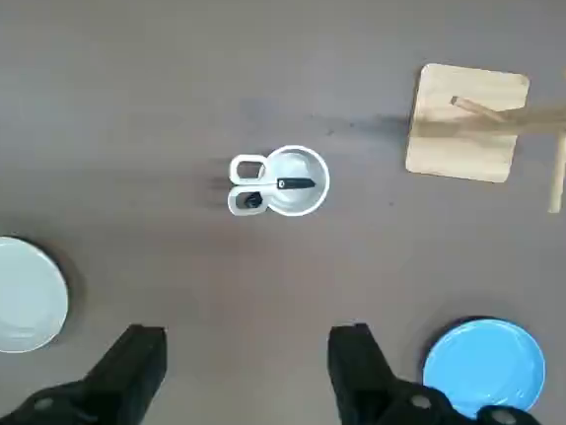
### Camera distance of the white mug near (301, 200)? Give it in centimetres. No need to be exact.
Roughly 57cm.

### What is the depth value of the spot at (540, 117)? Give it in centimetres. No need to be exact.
The depth is 39cm.

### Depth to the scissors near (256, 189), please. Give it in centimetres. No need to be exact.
Looks like 54cm.

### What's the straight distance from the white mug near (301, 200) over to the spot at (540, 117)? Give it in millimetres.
Just about 304mm.

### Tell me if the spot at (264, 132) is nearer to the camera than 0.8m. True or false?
true

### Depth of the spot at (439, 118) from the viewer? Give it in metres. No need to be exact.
Roughly 0.57m from the viewpoint.

